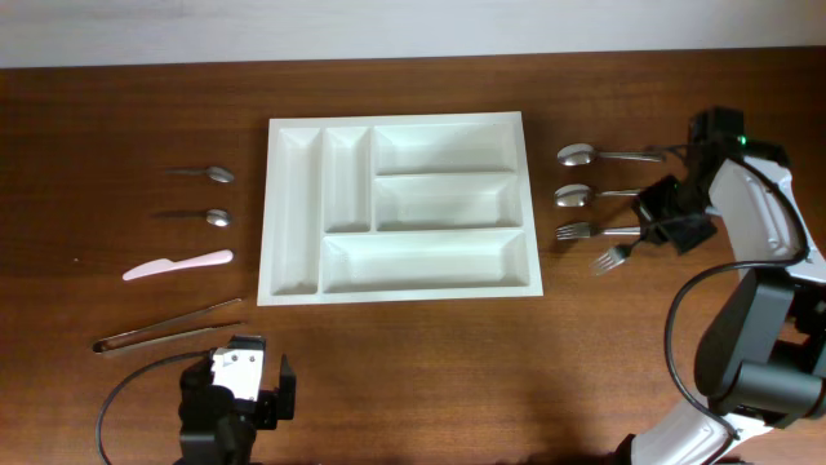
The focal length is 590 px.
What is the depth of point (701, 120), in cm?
74.3
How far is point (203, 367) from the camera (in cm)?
76.0
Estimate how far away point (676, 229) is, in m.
0.78
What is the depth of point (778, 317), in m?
0.47
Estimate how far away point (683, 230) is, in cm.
78.2
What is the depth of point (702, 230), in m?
0.80
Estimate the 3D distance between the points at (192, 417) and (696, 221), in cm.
63.6
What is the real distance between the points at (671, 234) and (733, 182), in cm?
20.2
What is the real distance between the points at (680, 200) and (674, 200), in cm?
1.5
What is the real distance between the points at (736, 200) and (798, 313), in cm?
13.3
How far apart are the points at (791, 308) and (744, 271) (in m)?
0.05
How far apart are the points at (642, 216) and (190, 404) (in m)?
0.62
